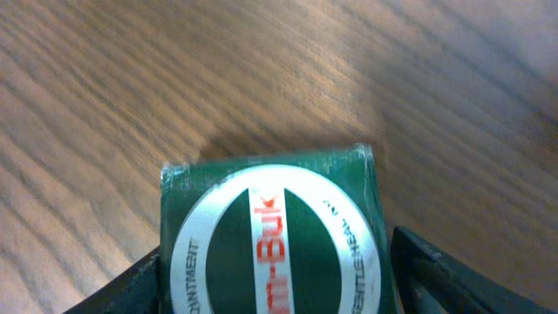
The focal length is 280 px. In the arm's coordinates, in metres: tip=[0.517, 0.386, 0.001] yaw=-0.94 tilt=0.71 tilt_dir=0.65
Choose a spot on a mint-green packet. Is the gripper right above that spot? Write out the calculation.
Mint-green packet: pixel (274, 236)
Going straight down, the gripper lands at: (275, 259)
Gap right in the image: about 0.000 m
Gap up in the image: about 0.007 m
Image right, in the arm's axes = (cos(yaw), sin(yaw)) = (cos(-0.94), sin(-0.94)) = (0.590, -0.808)
Image up, in the arm's axes = (-sin(yaw), cos(yaw)) = (0.808, 0.590)
Move = gap right * image right + gap up * image up = 0.000 * (0.590, -0.808) + 0.007 * (0.808, 0.590) = (0.006, 0.004) m
Goal = tip + move = (0.517, 0.386) + (0.006, 0.004) = (0.523, 0.390) m
Distance to move = sqrt(0.006^2 + 0.004^2) = 0.007 m
Lined up (within 0.02 m)? 0.007 < 0.02, so yes
